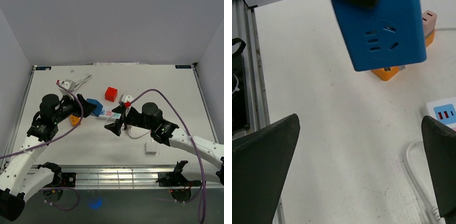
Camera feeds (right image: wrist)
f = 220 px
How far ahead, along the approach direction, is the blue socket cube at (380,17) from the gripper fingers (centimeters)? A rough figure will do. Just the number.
5

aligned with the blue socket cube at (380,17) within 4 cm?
No.

